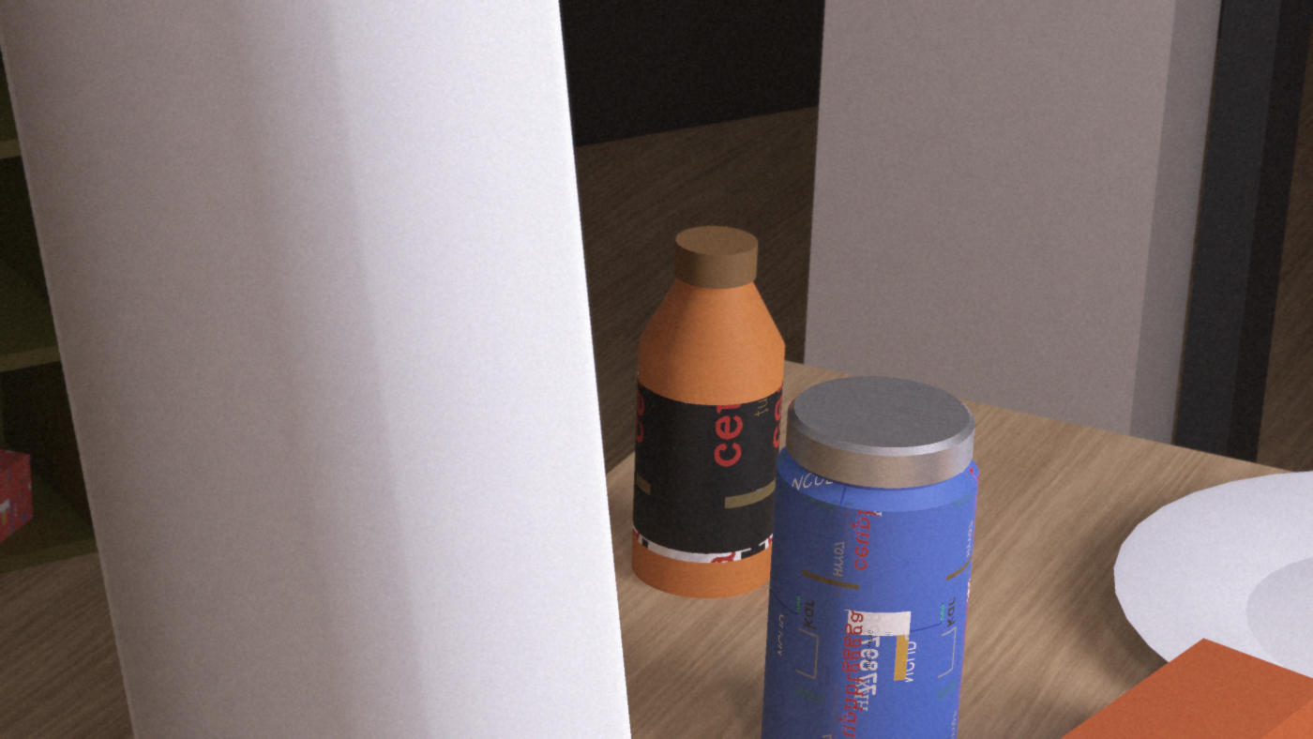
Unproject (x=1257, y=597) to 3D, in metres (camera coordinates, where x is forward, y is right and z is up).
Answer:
(1.119, 0.226, -0.086)

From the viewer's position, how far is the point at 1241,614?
110.5cm

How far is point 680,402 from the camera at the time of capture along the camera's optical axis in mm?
1083

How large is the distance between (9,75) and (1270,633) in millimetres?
761

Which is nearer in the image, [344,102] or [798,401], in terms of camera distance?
[344,102]

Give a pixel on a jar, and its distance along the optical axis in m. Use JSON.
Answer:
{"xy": [870, 563], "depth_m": 0.939}

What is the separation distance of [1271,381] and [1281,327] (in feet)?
0.58

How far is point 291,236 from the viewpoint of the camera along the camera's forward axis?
1.298 ft

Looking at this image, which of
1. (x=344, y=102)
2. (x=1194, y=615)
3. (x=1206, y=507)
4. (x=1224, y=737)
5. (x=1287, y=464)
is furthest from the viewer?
(x=1287, y=464)

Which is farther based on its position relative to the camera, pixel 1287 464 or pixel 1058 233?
pixel 1287 464

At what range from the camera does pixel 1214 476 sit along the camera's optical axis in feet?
4.03

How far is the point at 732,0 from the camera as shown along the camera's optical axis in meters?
4.32

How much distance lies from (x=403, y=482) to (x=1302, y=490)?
82.5cm

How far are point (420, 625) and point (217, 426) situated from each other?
0.139ft

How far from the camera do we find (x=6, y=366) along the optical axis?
9.549 ft

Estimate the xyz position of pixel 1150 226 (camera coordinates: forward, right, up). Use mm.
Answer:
(2670, 443, 128)

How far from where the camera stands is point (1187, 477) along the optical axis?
1.23 meters

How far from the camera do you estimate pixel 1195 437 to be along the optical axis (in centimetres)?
288.2
